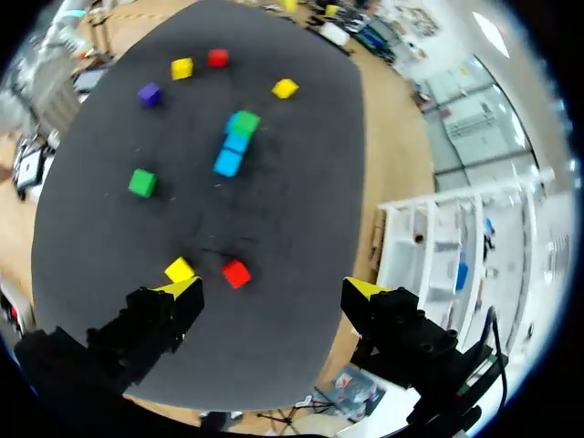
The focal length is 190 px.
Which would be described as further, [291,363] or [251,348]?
[291,363]

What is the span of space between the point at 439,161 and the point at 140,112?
392.8cm

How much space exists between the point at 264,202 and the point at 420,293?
1337mm

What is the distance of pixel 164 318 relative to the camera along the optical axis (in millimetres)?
63

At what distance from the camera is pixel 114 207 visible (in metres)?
0.22

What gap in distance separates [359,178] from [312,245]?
0.724 ft

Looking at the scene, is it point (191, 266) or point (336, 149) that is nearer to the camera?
point (191, 266)

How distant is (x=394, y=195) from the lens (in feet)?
5.88

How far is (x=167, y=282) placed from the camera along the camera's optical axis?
0.808ft

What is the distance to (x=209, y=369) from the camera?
249 mm

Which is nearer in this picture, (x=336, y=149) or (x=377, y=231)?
(x=336, y=149)

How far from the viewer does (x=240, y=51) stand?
1.137 ft

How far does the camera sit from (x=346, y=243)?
0.41 meters

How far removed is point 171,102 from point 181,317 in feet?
1.15

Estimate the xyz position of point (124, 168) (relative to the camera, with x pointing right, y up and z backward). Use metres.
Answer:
(-0.246, 0.070, -0.231)

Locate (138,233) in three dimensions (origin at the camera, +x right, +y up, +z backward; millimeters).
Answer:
(-212, -32, -235)

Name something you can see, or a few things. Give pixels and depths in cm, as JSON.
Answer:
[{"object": "red cube", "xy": [235, 273], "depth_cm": 26.8}]

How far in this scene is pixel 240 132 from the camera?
0.931 feet
